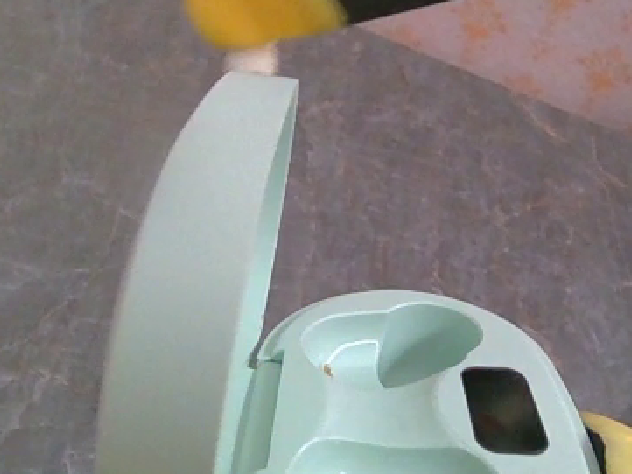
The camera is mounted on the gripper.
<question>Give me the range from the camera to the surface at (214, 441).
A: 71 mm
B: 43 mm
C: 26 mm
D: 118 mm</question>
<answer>A: 71 mm</answer>
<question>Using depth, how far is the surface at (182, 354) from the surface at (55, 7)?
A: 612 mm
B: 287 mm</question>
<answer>A: 612 mm</answer>
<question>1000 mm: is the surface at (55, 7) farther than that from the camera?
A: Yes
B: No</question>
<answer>B: No</answer>
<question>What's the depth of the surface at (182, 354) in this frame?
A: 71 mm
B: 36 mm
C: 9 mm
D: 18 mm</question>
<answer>A: 71 mm</answer>
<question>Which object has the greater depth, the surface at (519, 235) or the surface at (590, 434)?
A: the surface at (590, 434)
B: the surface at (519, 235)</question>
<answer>B: the surface at (519, 235)</answer>
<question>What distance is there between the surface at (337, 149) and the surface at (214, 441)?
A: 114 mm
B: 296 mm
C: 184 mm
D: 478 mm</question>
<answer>D: 478 mm</answer>
